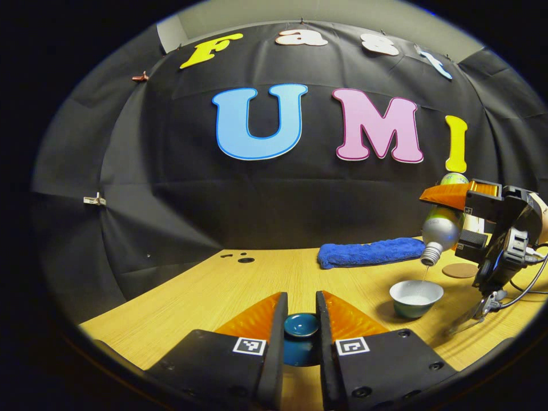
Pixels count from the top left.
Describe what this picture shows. A fisheye view shows a gripper with orange fingers around a teal object on a table, with a second gripper holding a light bulb-shaped object on the right, a small bowl, a blue cloth and colourful letters on a black backdrop.
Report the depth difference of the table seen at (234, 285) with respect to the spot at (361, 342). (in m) ~0.324 m
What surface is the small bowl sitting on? A light wooden table
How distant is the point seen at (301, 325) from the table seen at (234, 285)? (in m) ~0.320 m
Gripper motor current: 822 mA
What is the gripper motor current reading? The gripper motor current is 822 mA.
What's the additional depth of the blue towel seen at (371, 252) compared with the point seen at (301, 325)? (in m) ~0.368 m
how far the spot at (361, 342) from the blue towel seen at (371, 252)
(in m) ~0.487 m
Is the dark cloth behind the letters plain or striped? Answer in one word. Plain
